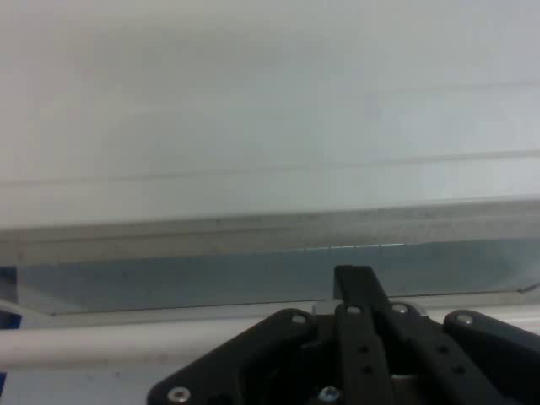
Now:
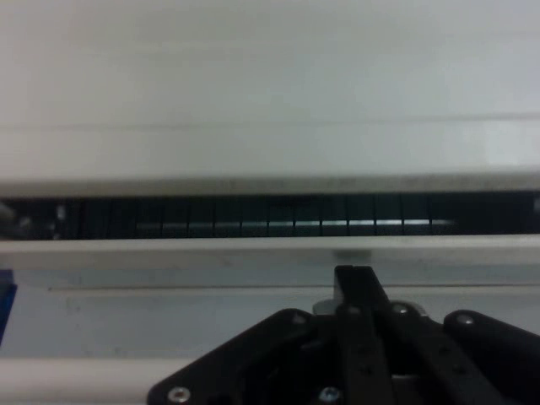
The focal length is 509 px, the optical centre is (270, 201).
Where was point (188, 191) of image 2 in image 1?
[182, 231]
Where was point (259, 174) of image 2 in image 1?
[241, 214]
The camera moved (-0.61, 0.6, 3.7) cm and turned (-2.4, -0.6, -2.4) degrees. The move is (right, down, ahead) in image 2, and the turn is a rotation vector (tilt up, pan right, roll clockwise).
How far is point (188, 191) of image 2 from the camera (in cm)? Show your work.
Match in image 1: (182, 231)
Lens distortion: small
With the camera's turn undone = (182, 231) rotated by (2.4, 0.6, 2.4) degrees = (187, 206)
Disparity in y = 206 - 191 = 15 px
Pixels from centre = 206 - 201 = 5 px
Depth = (focal length × move down - pixels from centre × move ahead) / disparity = (509 × 0.6 - 5 × 3.7) / 15 = (305.4 - 18.5) / 15 = 286.9 / 15 = 19.1 cm
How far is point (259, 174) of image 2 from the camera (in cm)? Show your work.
Match in image 1: (241, 214)
Lens distortion: small
With the camera's turn undone = (241, 214) rotated by (2.4, 0.6, 2.4) degrees = (246, 192)
Disparity in y = 192 - 174 = 18 px
Pixels from centre = 192 - 201 = -9 px
Depth = (focal length × move down - pixels from centre × move ahead) / disparity = (509 × 0.6 - (-9) × 3.7) / 18 = (305.4 - (-33.3)) / 18 = 338.7 / 18 = 18.8 cm
